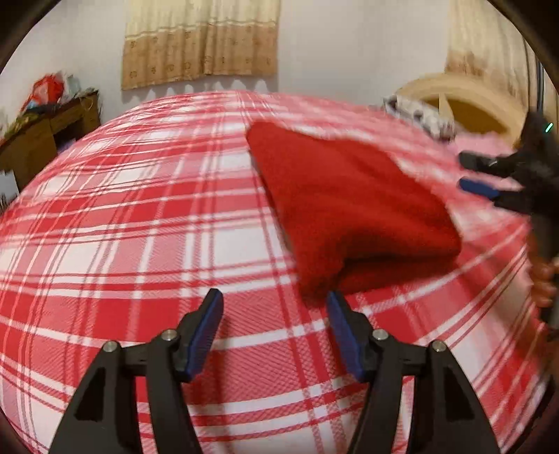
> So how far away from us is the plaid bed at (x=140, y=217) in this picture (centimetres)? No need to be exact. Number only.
20
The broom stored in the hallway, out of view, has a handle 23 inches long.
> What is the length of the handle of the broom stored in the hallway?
The broom handle is 23 inches long.
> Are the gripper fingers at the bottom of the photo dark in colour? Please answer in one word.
Yes
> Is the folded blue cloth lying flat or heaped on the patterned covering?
The folded cloth is orange-red rather than blue, and it is heaped.
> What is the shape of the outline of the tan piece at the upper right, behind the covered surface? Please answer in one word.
Curved
